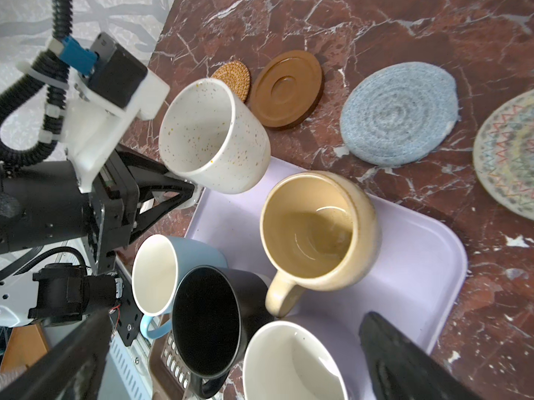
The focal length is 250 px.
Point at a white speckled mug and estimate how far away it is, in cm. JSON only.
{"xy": [212, 135], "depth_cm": 29.3}
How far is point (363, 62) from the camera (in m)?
0.30
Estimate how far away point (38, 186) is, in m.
0.16
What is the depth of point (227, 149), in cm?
21.2
